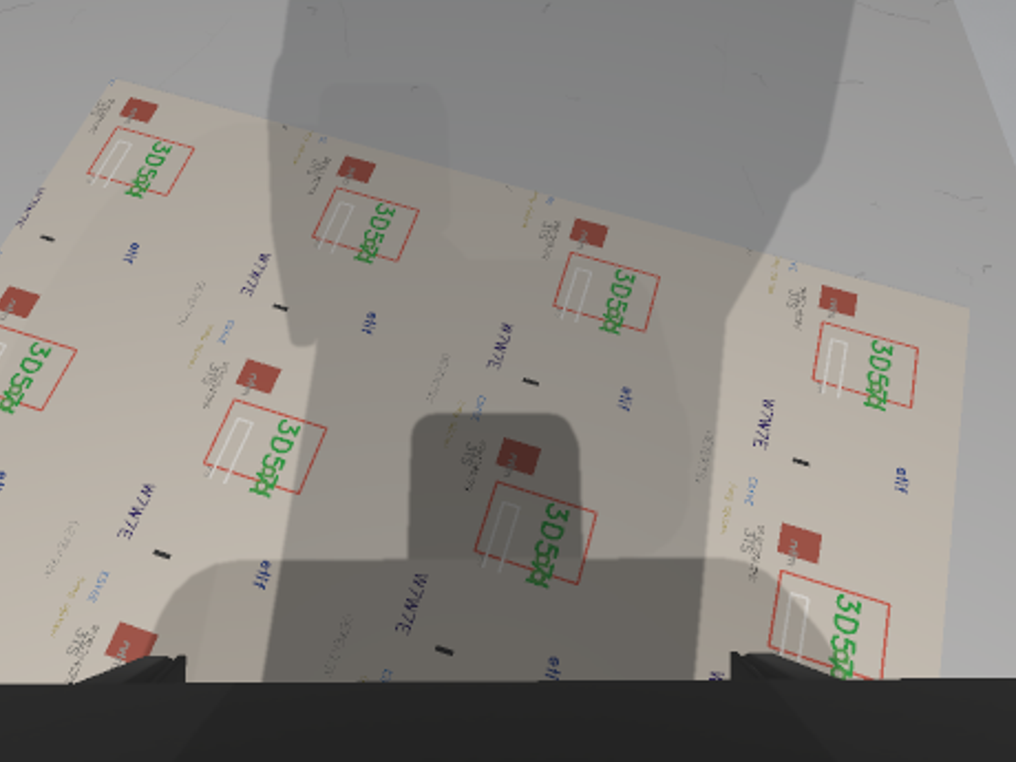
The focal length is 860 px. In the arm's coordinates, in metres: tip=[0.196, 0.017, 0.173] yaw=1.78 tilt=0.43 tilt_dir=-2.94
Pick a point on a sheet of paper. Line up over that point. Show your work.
Sheet of paper: at (383, 440)
Going straight down, the gripper lands at: (458, 703)
Offset right in the picture ≈ -0.022 m
Offset up in the picture ≈ 0.071 m
Picture right, in the arm's axes = (cos(yaw), sin(yaw)) = (cos(1.78), sin(1.78)) = (-0.208, 0.978)
Picture up, in the arm's axes = (-sin(yaw), cos(yaw)) = (-0.978, -0.208)
Move = offset right × picture right + offset up × picture up = -0.022 × (-0.208, 0.978) + 0.071 × (-0.978, -0.208) = (-0.065, -0.036) m
New position = tip + move = (0.196, 0.017) + (-0.065, -0.036) = (0.131, -0.019) m
Length of the move = √((-0.065)² + (-0.036)²) = 0.074 m
Lined up already (within 0.02 m)? 0.074 ≥ 0.02, so no
